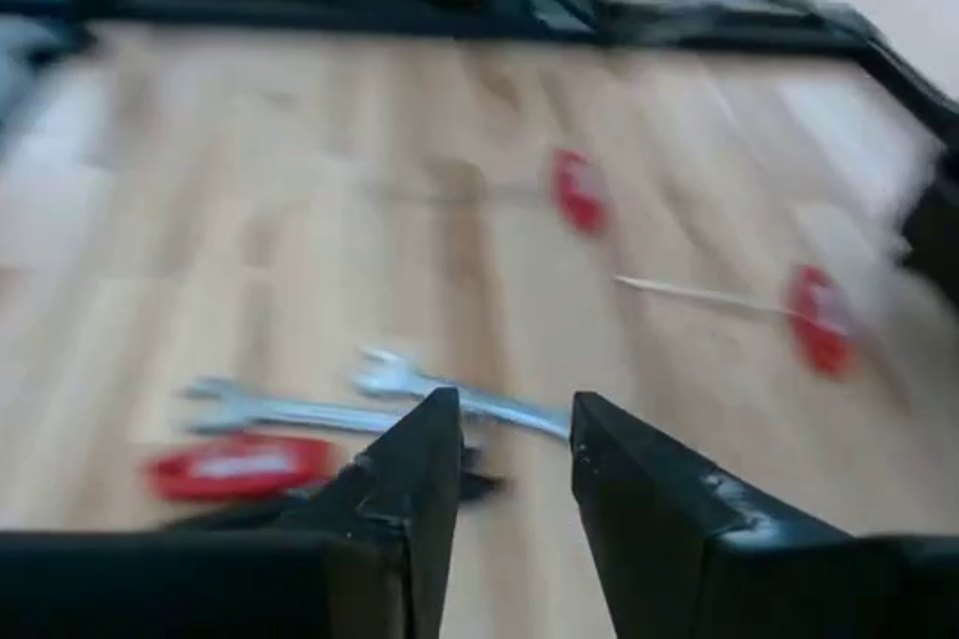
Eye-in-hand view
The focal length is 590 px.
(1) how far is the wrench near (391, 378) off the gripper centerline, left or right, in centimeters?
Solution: Left 4.5 centimeters.
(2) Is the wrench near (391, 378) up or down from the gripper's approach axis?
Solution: Down.
